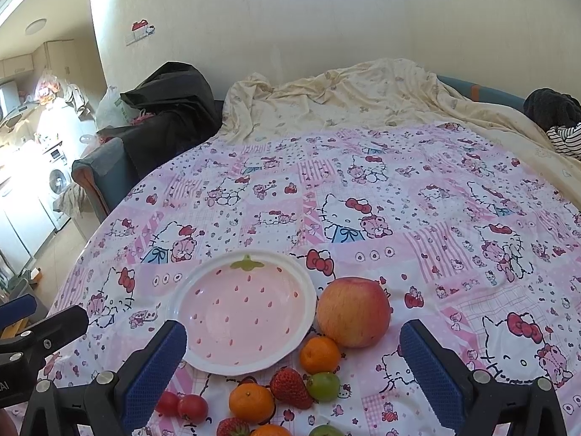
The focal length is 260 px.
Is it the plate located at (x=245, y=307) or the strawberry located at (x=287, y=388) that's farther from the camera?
the plate
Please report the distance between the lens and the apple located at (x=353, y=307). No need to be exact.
10 in
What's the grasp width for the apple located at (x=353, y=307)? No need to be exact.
3 in
